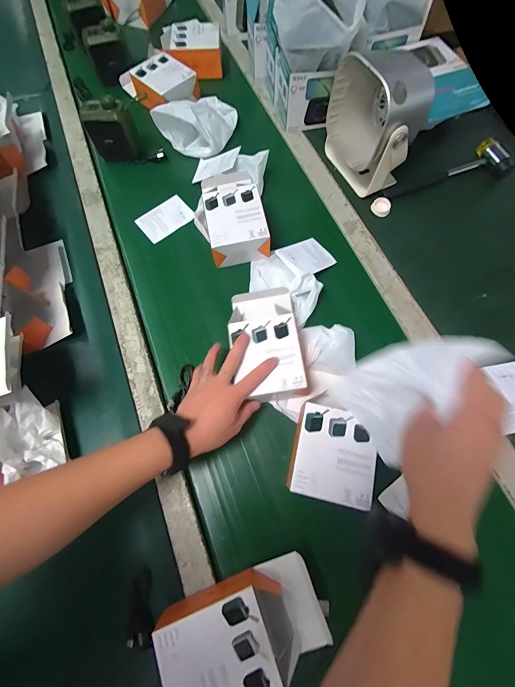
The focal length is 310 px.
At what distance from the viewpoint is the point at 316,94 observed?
1.967ft

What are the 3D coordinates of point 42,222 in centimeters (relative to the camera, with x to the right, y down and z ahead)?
(-41.4, -23.4, 59.4)

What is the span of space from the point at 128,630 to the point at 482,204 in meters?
0.869

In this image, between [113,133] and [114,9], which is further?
[114,9]

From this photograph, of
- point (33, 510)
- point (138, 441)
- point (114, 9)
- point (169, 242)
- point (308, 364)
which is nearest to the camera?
point (33, 510)

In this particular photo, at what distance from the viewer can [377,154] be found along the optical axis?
0.516 m

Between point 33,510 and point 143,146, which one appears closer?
point 33,510

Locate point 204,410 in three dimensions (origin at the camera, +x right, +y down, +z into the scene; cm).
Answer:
(-6.5, 8.1, 37.5)

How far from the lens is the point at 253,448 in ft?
1.506

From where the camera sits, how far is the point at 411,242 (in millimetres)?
575

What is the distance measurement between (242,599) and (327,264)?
0.485 metres

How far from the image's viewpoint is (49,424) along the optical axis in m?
0.425

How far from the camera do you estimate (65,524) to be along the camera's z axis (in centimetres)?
26.9

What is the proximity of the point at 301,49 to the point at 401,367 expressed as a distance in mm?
566

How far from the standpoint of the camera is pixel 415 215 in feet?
1.928

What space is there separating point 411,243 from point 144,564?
2.187ft

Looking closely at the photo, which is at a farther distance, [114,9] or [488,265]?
[114,9]

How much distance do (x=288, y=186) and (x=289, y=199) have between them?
0.030 metres

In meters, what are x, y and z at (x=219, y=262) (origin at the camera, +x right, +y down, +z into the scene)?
(-0.065, -0.139, 0.532)

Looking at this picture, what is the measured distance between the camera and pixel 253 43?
2.173 feet

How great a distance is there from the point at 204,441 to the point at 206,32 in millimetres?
897

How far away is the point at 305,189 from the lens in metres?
0.818

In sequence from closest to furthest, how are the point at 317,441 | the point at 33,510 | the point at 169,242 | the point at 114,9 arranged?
the point at 33,510
the point at 317,441
the point at 169,242
the point at 114,9
